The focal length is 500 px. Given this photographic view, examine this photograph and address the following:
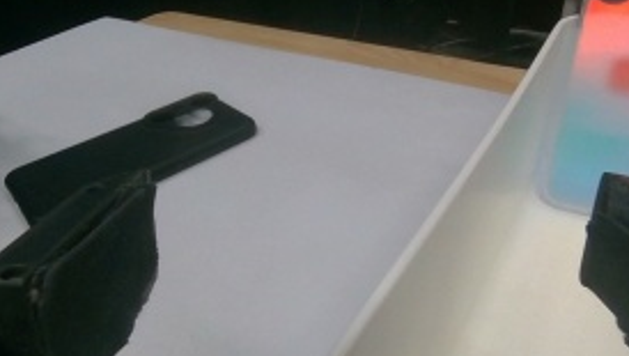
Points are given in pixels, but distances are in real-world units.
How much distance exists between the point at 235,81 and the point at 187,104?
0.232 feet

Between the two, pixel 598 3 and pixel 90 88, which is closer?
pixel 598 3

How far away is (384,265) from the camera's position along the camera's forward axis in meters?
0.26

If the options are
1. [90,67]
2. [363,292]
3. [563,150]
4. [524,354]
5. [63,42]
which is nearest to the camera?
[524,354]

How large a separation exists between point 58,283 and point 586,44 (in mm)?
277

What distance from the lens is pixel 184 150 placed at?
345mm

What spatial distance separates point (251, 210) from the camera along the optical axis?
0.30 meters

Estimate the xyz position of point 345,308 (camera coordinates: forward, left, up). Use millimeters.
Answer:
(235, -15, -61)

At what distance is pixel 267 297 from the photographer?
24.5 centimetres

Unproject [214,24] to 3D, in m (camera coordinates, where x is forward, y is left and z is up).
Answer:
(0.646, 0.130, 0.200)

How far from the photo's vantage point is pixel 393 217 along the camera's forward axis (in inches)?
11.25

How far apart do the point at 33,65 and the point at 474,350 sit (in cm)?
51.8

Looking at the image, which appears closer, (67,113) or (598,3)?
(598,3)

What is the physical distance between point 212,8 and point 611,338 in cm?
159.6

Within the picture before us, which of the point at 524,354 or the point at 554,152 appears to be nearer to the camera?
the point at 524,354

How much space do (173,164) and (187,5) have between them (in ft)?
4.66

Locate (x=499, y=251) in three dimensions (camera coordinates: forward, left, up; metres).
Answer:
(0.244, -0.090, -0.036)

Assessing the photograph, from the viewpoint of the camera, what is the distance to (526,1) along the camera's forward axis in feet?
5.81

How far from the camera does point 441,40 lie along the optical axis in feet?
6.68

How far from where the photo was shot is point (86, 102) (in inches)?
17.41

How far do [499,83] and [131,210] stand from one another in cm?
42.9

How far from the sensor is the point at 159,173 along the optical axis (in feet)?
1.09

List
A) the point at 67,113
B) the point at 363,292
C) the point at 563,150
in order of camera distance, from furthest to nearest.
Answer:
the point at 67,113 > the point at 563,150 > the point at 363,292
